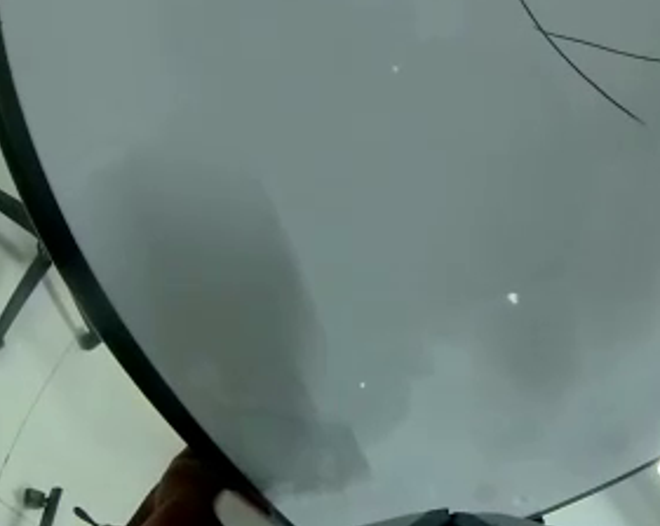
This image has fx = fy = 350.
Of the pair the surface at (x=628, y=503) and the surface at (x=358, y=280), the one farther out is the surface at (x=628, y=503).
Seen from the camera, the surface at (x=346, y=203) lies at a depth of 20 cm.
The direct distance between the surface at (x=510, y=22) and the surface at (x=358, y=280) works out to 17 cm.
